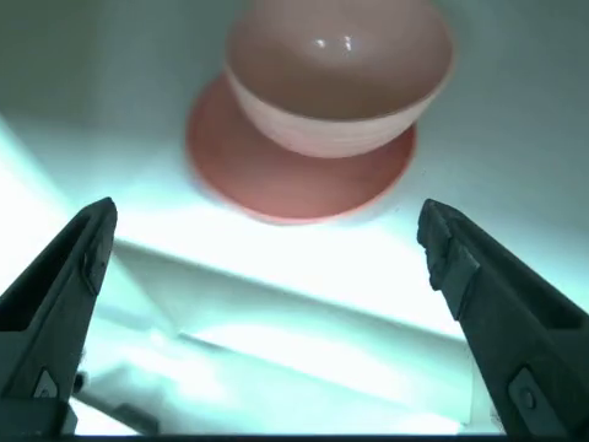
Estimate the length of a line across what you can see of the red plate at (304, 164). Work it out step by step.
True size ≈ 14.8 cm
Opposite edges: (187, 134), (390, 187)
Size in pixels = √((390 - 187)² + (187 - 134)²) = 210 px
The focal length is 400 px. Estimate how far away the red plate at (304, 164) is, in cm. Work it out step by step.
Distance = focal length × true size / size in pixels = 400 × 14.8 / 210 = 28.2 cm
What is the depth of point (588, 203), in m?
0.25
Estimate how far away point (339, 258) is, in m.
0.26
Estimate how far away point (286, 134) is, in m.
0.24
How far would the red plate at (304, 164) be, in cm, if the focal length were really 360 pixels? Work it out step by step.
Distance = focal length × true size / size in pixels = 360 × 14.8 / 210 = 25.4 cm
